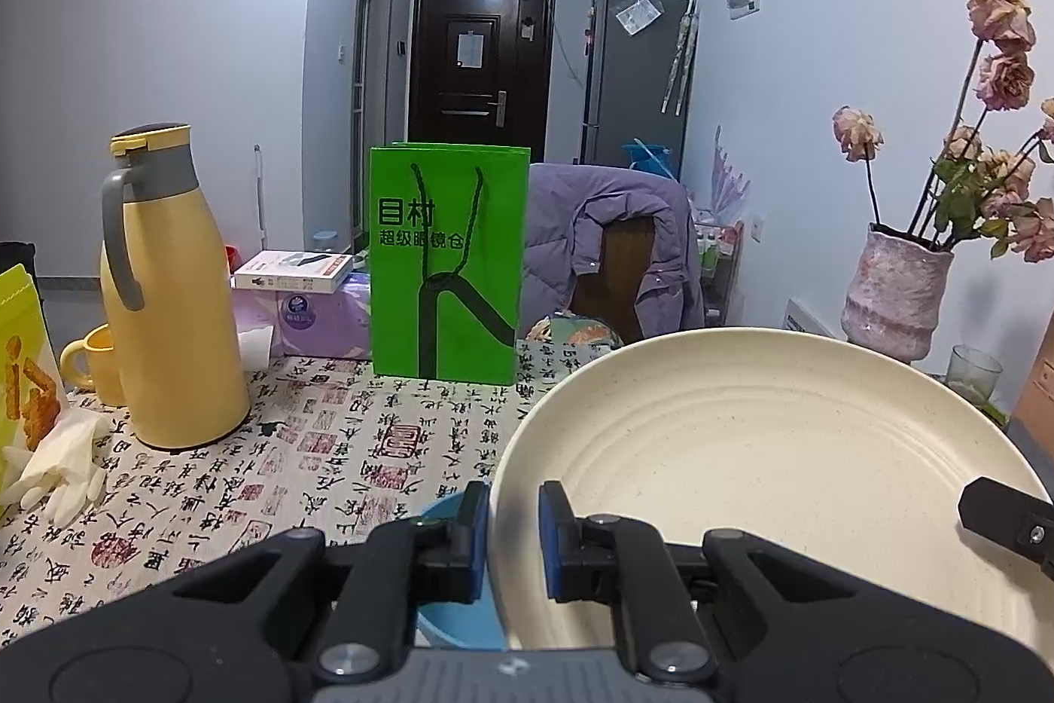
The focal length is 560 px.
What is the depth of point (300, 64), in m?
2.412
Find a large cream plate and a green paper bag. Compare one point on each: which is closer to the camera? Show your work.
Large cream plate: pixel (821, 447), depth: about 19.7 cm
Green paper bag: pixel (449, 206), depth: about 60.3 cm
Compare the depths: 19.7 < 60.3
Closer: large cream plate
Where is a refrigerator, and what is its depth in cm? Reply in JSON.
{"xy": [629, 67], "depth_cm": 282.9}
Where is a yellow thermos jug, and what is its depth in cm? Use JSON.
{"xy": [165, 277], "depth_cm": 44.0}
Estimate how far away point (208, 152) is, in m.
2.578
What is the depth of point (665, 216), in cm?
124.9
